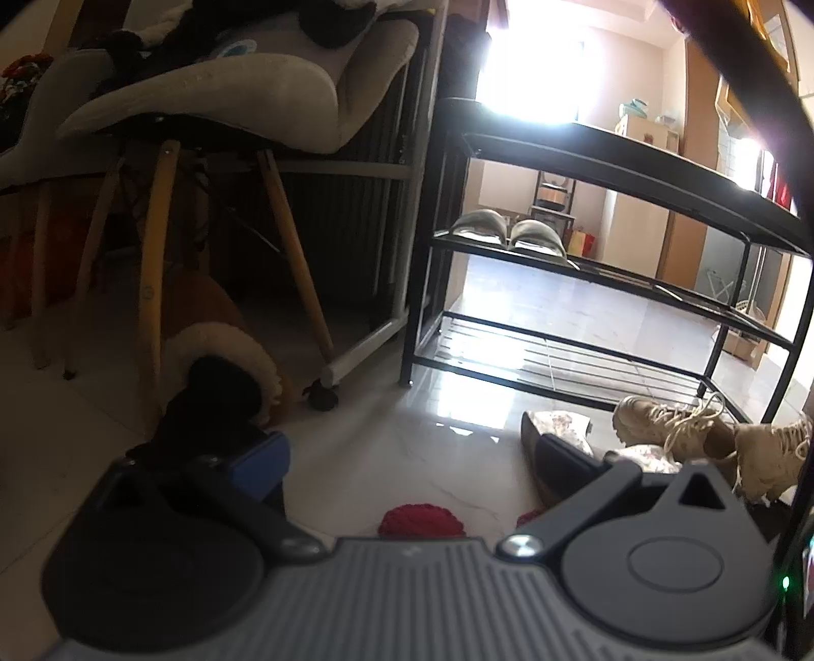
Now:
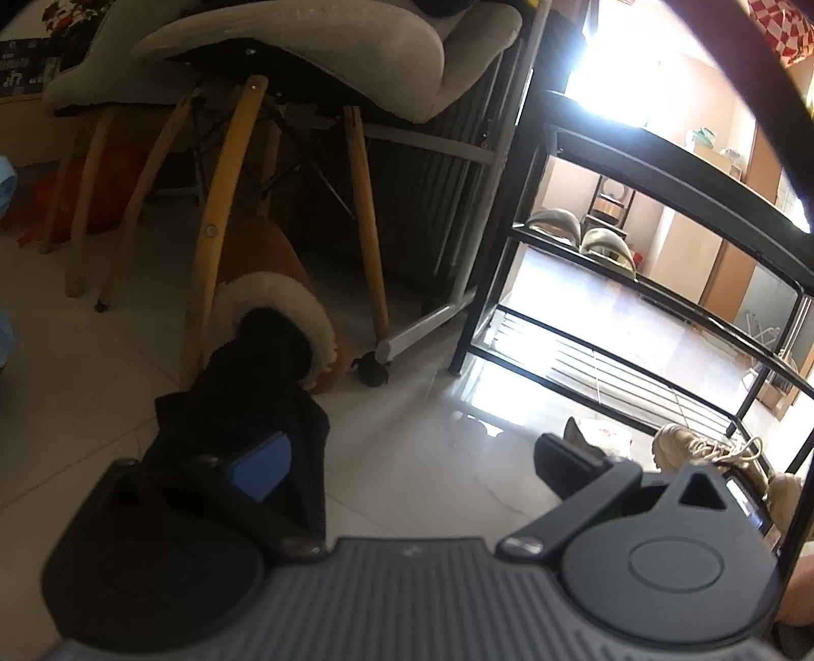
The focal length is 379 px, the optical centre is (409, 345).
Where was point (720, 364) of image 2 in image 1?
[687, 327]
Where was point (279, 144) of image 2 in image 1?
[207, 194]
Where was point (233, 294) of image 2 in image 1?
[178, 347]
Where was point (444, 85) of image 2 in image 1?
[349, 112]
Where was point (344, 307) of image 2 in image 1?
[293, 340]
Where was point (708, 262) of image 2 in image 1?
[660, 229]
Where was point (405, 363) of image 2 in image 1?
[355, 384]
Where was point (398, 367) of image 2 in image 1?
[348, 388]
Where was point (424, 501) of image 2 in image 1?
[382, 511]
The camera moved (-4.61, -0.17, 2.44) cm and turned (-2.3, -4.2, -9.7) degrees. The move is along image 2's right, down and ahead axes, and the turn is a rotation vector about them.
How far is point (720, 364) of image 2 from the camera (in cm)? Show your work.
Match in image 1: (687, 327)
Lens distortion: too large to triangulate
Depth by eye ≈ 151.0 cm
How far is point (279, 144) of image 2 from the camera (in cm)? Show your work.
Match in image 1: (207, 194)
Lens distortion: too large to triangulate
Depth by eye ≈ 57.3 cm
